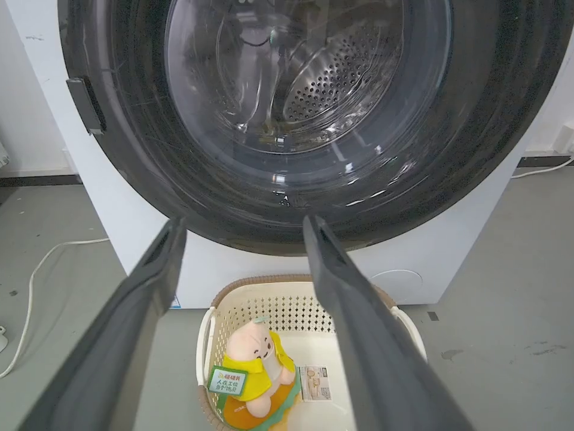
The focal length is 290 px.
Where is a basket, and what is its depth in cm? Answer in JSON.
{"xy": [277, 297], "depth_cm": 52.7}
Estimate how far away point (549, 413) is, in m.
0.44
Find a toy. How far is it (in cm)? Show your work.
Pixel: (256, 355)
Opposite edges: (228, 338), (278, 388)
Apparent size = √((278 - 228)² + (388 - 338)²) = 71 px
True size ≈ 10.4 cm
Distance from the camera = focal length × true size / apparent size = 290 × 10.4 / 71 = 42.5 cm
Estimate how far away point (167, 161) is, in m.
0.36
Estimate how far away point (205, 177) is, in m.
0.38
